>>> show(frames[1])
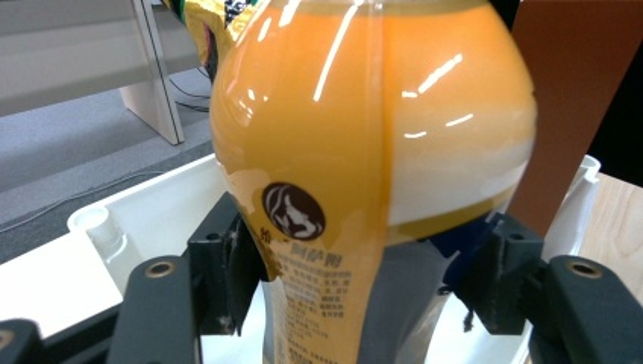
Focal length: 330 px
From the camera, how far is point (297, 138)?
0.05 meters

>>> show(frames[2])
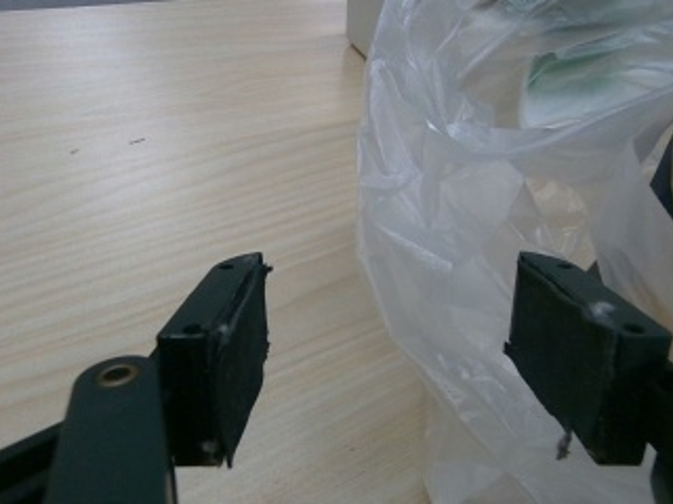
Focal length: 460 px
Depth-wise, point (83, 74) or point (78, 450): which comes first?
Point (78, 450)

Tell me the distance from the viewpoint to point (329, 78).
0.34 meters

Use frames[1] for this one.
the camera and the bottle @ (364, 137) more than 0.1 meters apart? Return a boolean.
False

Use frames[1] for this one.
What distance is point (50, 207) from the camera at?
1.18 meters

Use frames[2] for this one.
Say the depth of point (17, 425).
0.16 meters

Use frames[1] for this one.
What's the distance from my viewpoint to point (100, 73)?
1.18 meters

